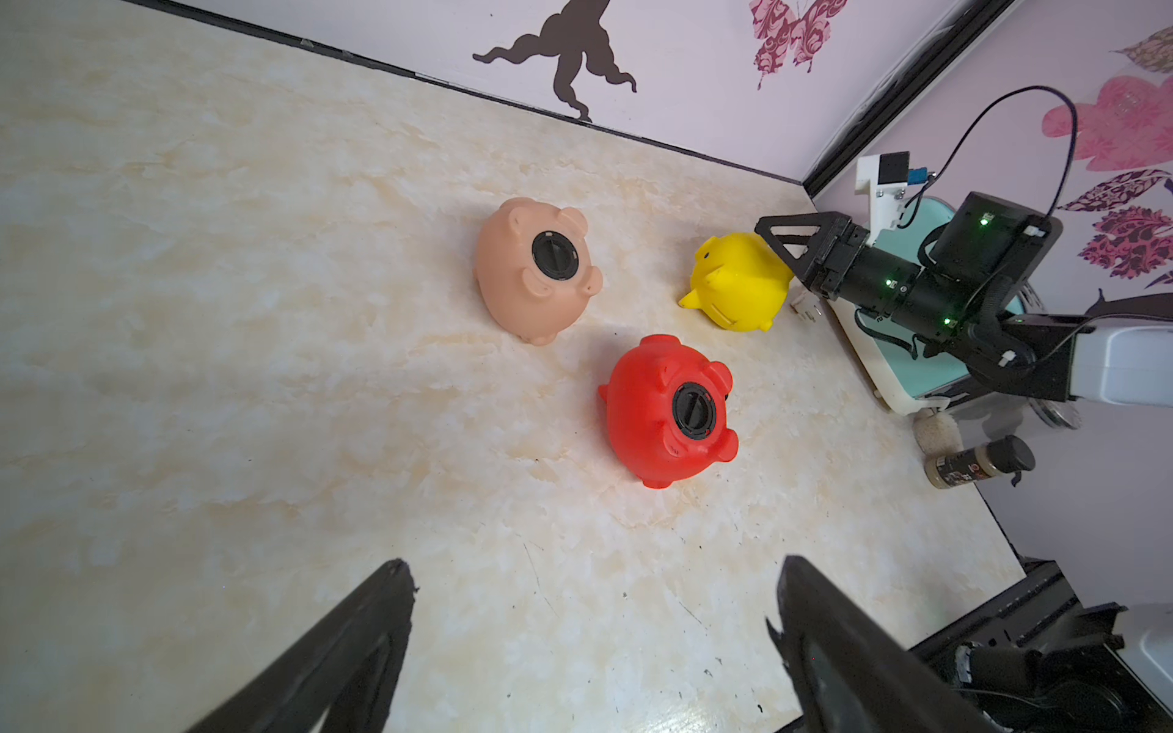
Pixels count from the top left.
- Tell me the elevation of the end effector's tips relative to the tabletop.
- approx. 24.3 centimetres
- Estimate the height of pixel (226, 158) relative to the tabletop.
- approx. 0.0 centimetres
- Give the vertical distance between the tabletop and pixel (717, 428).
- approx. 9.0 centimetres
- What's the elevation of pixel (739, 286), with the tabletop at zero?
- approx. 8.0 centimetres
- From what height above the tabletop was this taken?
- approx. 34.2 centimetres
